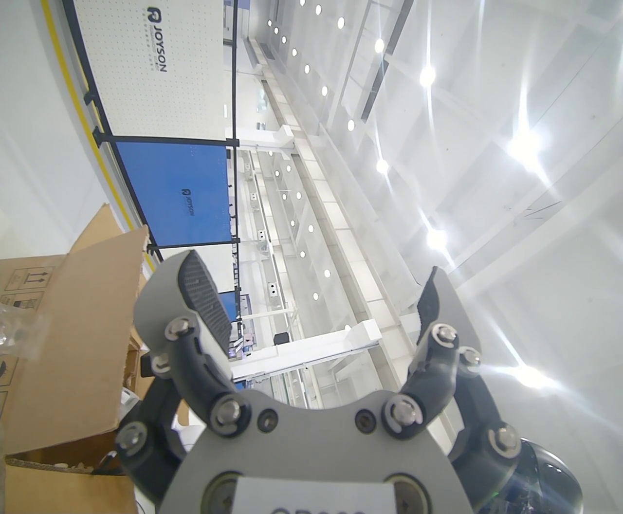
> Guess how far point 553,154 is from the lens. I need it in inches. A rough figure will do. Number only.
111
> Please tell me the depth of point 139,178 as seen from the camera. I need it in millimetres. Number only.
2187
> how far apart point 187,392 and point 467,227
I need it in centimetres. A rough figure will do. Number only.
485
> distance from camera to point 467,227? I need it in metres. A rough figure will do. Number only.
4.05
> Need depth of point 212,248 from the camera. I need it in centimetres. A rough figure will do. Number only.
320
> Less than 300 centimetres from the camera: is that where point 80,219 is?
Yes
